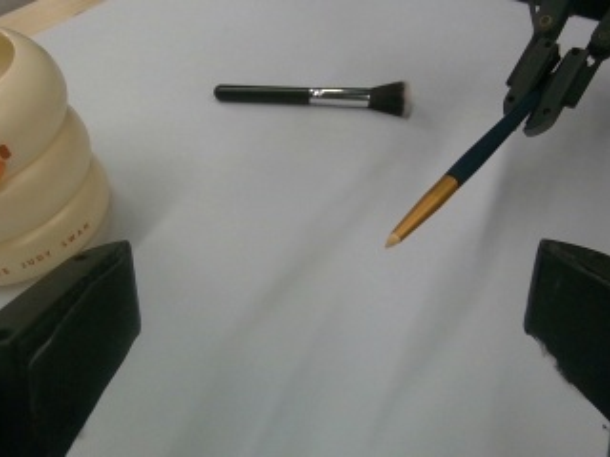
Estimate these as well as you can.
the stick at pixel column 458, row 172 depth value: 155 mm.
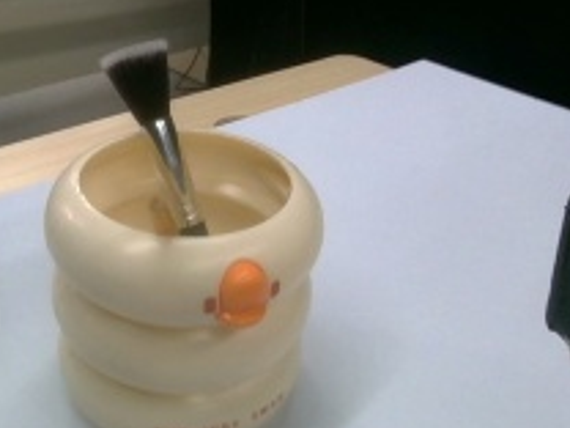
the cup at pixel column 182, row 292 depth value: 182 mm.
